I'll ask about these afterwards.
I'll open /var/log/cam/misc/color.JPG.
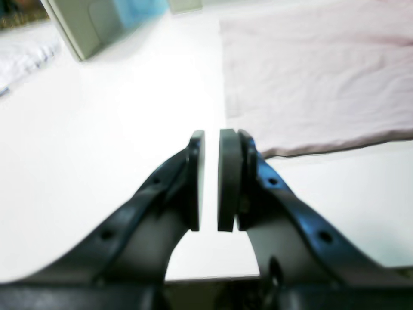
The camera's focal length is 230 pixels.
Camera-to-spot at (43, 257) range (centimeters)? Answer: 22.8 centimetres
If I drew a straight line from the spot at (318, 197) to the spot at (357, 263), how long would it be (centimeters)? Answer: 17.7 centimetres
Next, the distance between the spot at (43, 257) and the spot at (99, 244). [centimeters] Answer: 22.3 centimetres
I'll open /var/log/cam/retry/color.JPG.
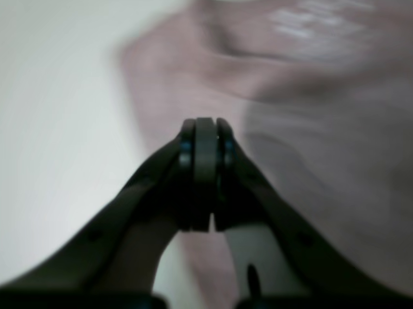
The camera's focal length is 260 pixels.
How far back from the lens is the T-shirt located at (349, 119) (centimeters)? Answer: 17.9 centimetres
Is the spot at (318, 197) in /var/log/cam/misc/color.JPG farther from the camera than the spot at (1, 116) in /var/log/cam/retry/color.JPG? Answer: No
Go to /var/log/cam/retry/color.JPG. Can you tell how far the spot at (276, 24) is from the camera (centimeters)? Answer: 19.4 centimetres
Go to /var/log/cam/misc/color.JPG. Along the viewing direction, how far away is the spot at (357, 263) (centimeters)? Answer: 5.4 centimetres
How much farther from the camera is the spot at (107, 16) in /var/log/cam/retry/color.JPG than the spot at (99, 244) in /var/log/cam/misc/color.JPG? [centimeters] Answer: 16.8 centimetres
